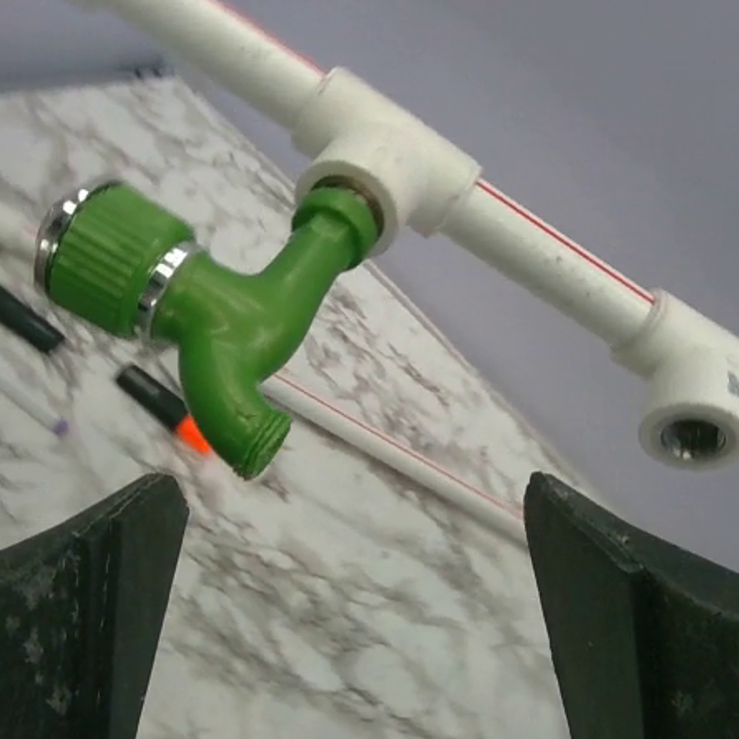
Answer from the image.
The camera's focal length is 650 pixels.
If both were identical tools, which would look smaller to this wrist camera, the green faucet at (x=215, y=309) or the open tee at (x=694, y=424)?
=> the open tee
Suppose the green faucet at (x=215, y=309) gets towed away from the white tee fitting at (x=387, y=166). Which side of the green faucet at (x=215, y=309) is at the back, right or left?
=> right
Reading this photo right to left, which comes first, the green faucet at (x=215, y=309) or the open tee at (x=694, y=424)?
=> the open tee
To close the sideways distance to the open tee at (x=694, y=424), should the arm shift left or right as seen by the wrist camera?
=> right
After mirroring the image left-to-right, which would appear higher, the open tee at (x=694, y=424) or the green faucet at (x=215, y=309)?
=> the green faucet
